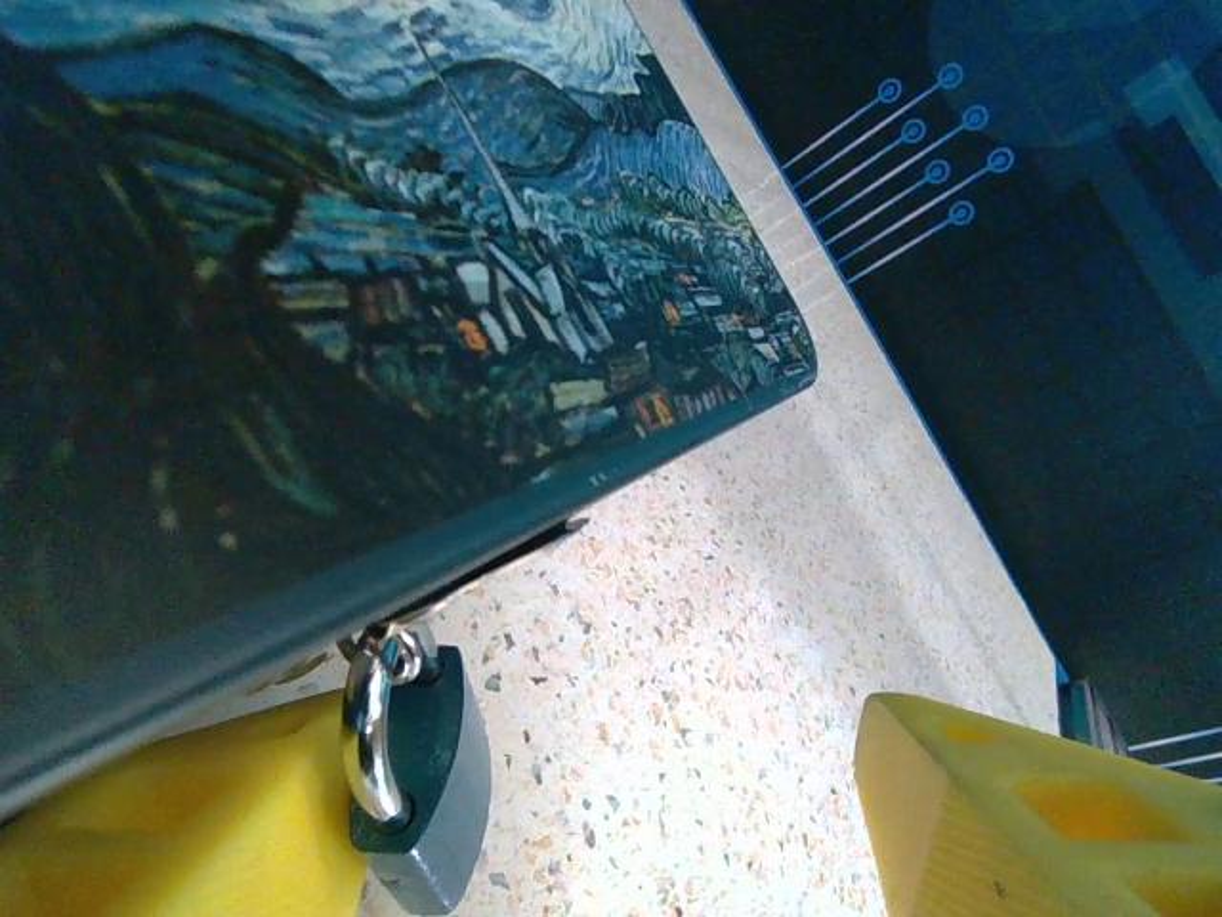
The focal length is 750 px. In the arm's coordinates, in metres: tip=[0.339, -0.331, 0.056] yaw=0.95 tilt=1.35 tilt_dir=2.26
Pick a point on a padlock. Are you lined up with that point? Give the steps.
Padlock: pixel (424, 765)
Going straight down, the gripper lands at: (409, 808)
Offset right in the picture ≈ -0.021 m (measured in the arm's xy plane; from this camera angle, the point appears right of the landing spot)
Offset up in the picture ≈ -0.007 m (measured in the arm's xy plane; from this camera angle, the point appears above the landing spot)
Picture right, in the arm's axes = (cos(yaw), sin(yaw)) = (cos(0.95), sin(0.95)) = (0.582, 0.813)
Picture up, in the arm's axes = (-sin(yaw), cos(yaw)) = (-0.813, 0.582)
Move = offset right × picture right + offset up × picture up = -0.021 × (0.582, 0.813) + (-0.007) × (-0.813, 0.582) = (-0.007, -0.021) m
New position = tip + move = (0.339, -0.331) + (-0.007, -0.021) = (0.332, -0.352) m
Length of the move = √((-0.007)² + (-0.021)²) = 0.022 m
Lined up (within 0.02 m)? 0.022 ≥ 0.02, so no
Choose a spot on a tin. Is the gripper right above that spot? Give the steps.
Tin: pixel (382, 249)
Going straight down, the gripper lands at: (409, 808)
Offset right in the picture ≈ -0.058 m
Offset up in the picture ≈ 0.009 m
Picture right, in the arm's axes = (cos(yaw), sin(yaw)) = (cos(0.95), sin(0.95)) = (0.582, 0.813)
Picture up, in the arm's axes = (-sin(yaw), cos(yaw)) = (-0.813, 0.582)
Move = offset right × picture right + offset up × picture up = -0.058 × (0.582, 0.813) + 0.009 × (-0.813, 0.582) = (-0.041, -0.042) m
New position = tip + move = (0.339, -0.331) + (-0.041, -0.042) = (0.298, -0.373) m
Length of the move = √((-0.041)² + (-0.042)²) = 0.059 m
Lined up (within 0.02 m)? 0.059 ≥ 0.02, so no
